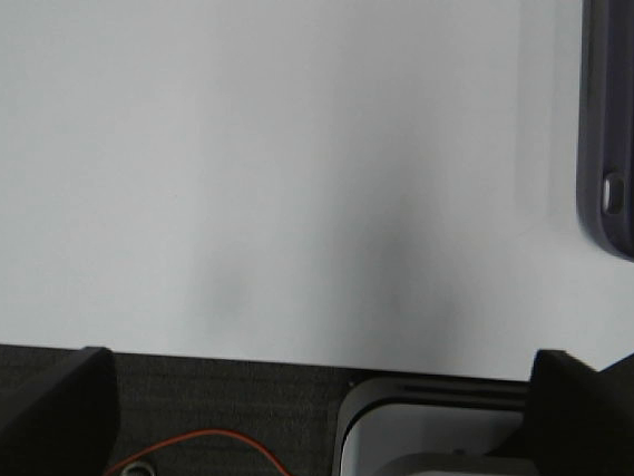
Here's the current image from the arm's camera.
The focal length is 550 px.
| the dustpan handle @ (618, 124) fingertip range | 20 cm. |
